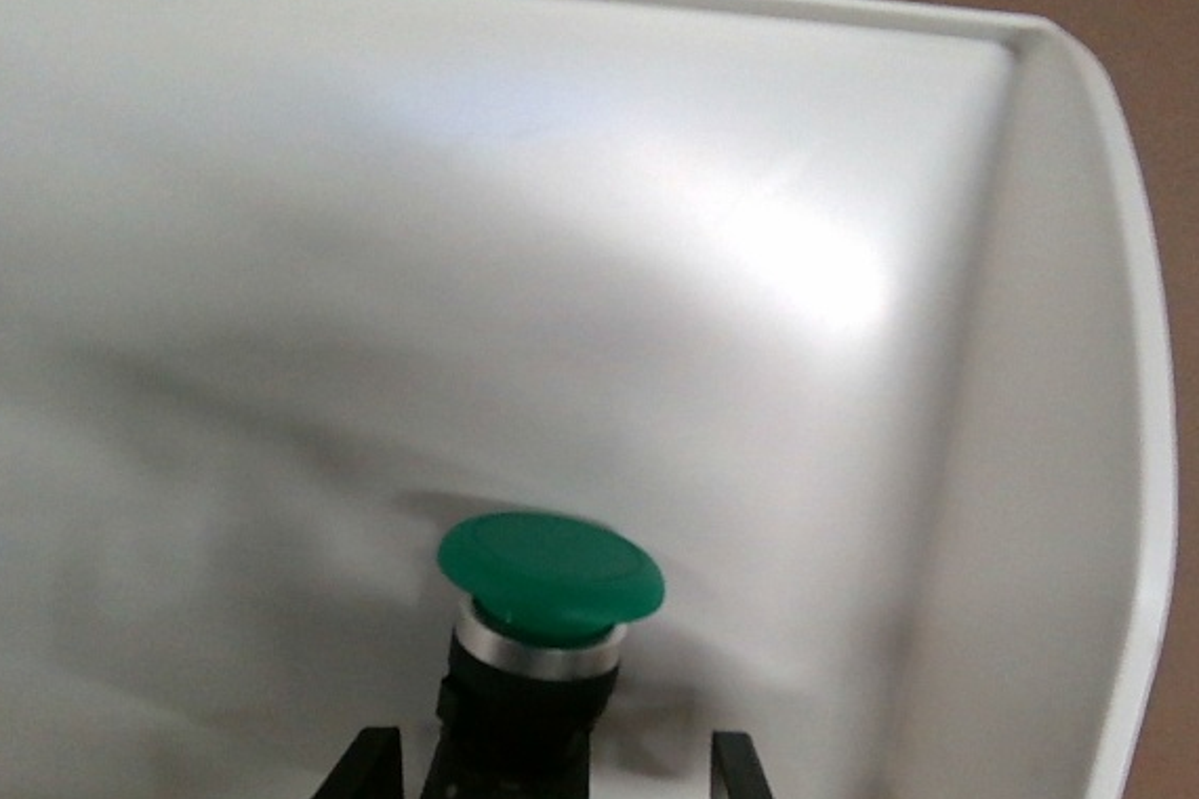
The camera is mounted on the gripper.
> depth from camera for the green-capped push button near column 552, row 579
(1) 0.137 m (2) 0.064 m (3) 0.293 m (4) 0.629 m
(1) 0.137 m
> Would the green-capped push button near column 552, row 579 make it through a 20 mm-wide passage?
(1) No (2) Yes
(1) No
